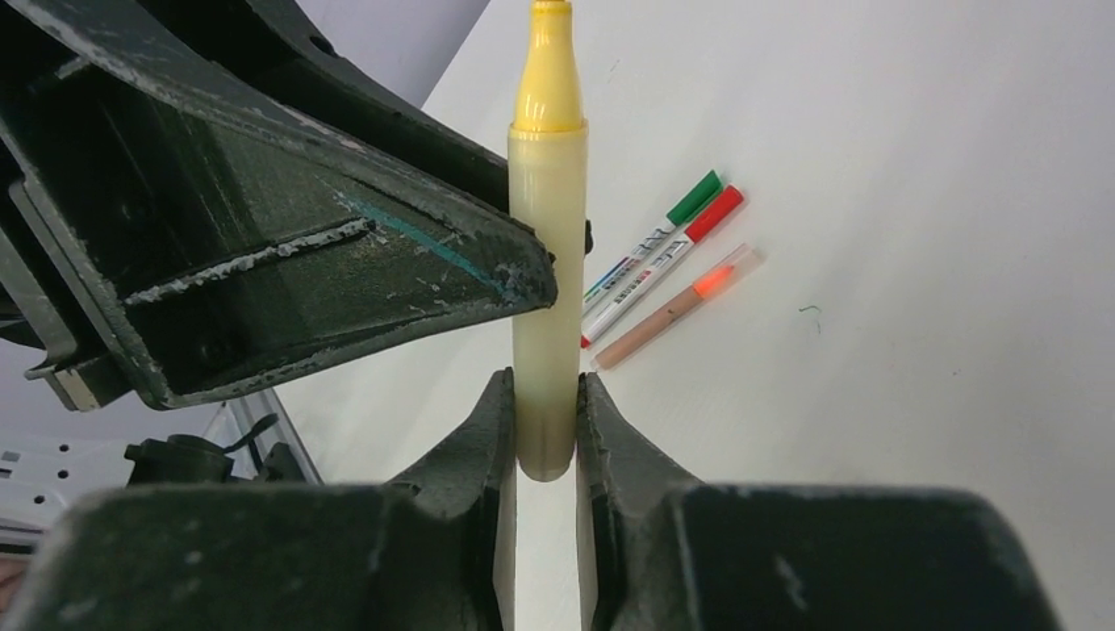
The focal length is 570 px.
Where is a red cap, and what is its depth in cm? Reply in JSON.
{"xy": [718, 209], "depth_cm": 34.9}
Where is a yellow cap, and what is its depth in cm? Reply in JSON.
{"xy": [547, 104], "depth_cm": 9.6}
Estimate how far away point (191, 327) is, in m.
0.116
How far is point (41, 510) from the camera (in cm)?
37.1
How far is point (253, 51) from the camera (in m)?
0.126
